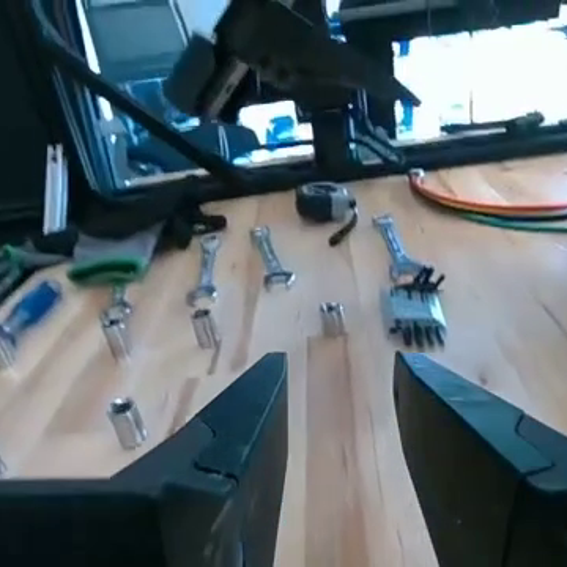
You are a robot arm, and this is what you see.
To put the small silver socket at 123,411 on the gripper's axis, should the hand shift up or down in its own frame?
Down.
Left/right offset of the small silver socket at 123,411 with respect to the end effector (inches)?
Left 4.6 in.
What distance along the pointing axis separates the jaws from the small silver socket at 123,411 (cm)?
16.8 cm.
